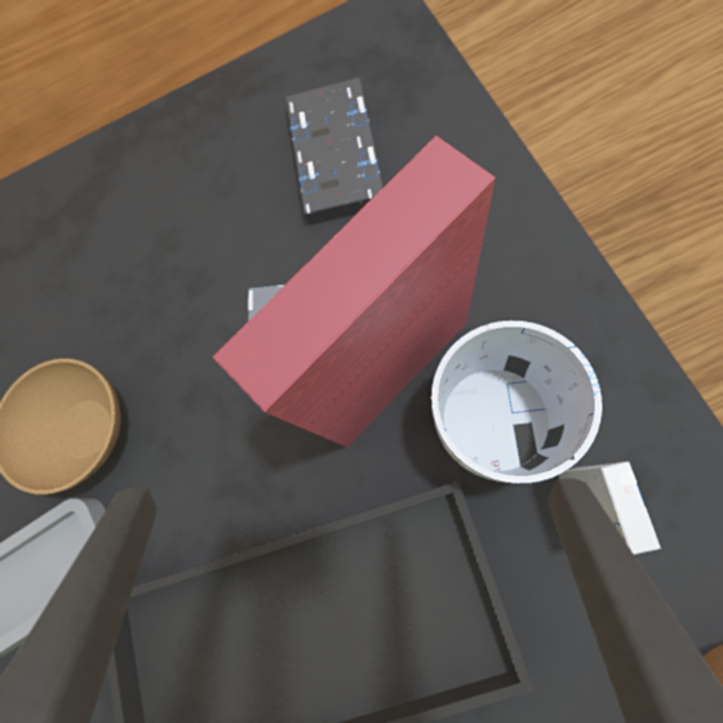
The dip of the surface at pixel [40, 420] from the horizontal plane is 45 deg.
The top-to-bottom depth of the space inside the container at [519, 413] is 9 centimeters.
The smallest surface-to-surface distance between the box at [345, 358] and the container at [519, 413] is 2 centimeters.
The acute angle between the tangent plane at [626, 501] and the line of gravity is 90 deg.
